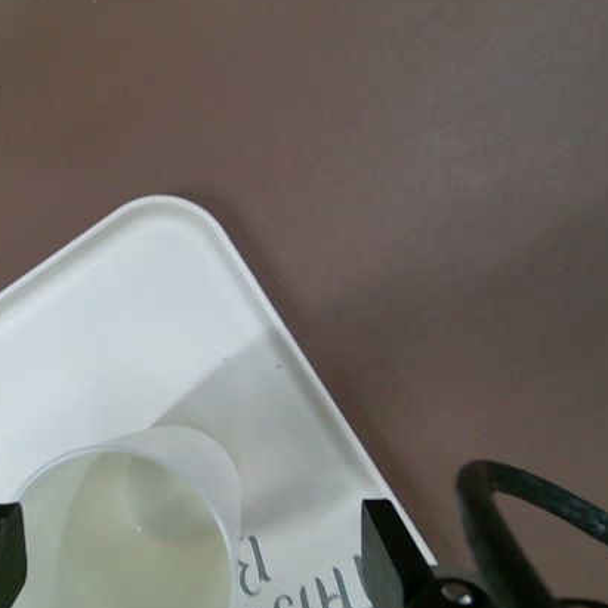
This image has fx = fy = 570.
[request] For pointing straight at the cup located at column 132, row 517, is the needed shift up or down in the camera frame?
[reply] Down.
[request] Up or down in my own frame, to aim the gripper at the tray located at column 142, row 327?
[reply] Up.
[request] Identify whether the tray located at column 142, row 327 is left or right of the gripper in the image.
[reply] Left.
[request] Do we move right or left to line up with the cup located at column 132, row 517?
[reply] Left.
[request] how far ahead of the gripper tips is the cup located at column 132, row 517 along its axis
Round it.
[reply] About 0.08 metres.
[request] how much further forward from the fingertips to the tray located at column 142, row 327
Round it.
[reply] About 0.09 metres.
